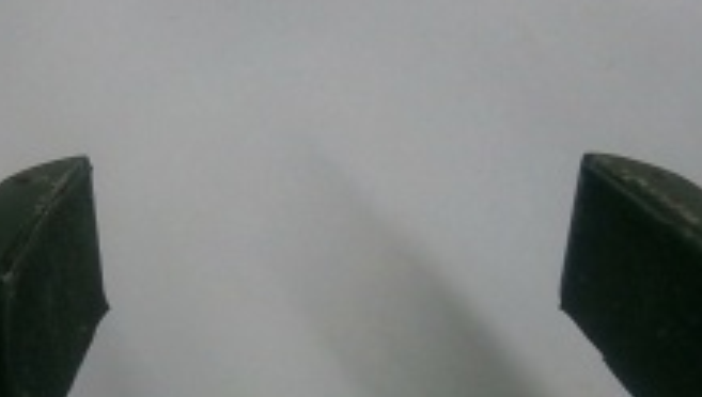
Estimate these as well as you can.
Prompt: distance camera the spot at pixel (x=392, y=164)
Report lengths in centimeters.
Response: 15.7

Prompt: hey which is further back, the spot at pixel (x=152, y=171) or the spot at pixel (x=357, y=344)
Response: spot at pixel (x=152, y=171)

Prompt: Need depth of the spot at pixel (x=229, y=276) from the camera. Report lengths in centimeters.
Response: 14.9

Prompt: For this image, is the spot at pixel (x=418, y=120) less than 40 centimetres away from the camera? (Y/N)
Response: Y.

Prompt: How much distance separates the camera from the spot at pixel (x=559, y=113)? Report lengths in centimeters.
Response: 15.7

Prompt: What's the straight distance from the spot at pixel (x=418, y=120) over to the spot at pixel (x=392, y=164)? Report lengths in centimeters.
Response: 1.3

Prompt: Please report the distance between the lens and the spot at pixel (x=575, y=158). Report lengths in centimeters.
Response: 15.1

